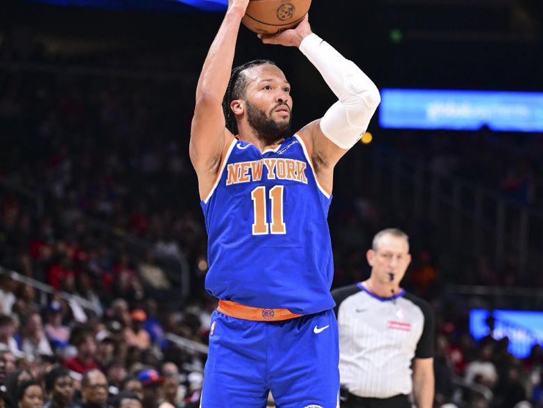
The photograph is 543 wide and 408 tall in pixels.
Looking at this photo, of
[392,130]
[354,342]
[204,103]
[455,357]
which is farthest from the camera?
[392,130]

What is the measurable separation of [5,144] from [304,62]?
9.87 meters

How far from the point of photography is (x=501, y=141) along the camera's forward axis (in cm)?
4231

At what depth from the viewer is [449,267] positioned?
1464 inches

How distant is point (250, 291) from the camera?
322 inches

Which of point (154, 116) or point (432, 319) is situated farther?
point (154, 116)

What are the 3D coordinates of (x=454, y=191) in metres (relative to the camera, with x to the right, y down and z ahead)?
(3.64, -0.26, 38.69)

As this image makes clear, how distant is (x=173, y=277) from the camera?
31.9m

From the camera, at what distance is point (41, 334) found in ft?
71.1

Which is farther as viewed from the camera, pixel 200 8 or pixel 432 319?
pixel 200 8

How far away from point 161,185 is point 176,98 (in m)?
3.26

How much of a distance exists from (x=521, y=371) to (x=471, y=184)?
32.6ft

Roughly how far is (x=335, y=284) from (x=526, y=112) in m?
9.53

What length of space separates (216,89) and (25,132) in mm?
28415

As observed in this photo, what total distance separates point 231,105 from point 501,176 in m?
31.3

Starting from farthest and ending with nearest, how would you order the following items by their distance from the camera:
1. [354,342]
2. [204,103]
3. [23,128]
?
[23,128] > [354,342] > [204,103]

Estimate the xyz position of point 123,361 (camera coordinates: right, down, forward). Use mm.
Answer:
(-1589, 1690, 20907)

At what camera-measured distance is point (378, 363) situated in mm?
12672

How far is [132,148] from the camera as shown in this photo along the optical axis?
125 ft

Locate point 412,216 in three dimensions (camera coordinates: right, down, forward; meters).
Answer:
(2.84, 0.26, 38.97)

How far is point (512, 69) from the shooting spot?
43622 mm

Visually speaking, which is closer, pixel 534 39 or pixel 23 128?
pixel 23 128

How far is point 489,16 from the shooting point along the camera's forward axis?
43747mm
